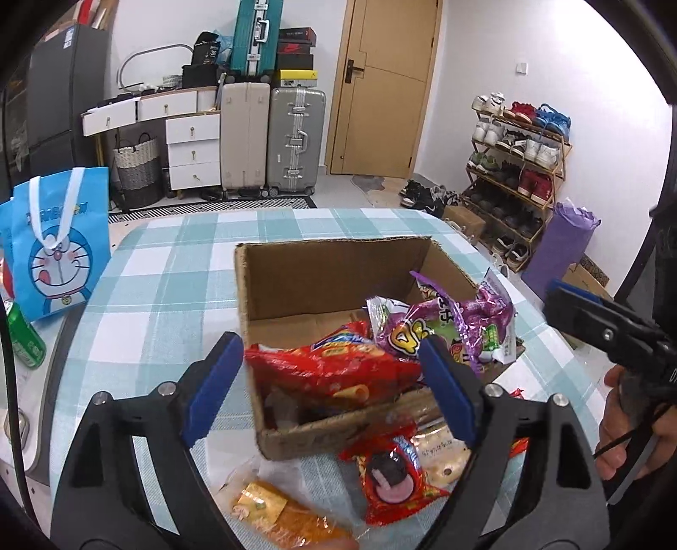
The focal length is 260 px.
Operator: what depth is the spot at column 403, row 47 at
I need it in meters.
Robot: Approx. 2.17 meters.
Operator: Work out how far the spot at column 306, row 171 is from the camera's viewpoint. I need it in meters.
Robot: Approx. 2.23 meters.
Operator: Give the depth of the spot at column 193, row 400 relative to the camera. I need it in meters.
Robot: Approx. 0.06 meters.
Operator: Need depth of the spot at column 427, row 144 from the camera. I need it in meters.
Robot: Approx. 3.02 meters.
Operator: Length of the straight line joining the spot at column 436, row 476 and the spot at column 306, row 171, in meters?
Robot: Approx. 2.32 meters.
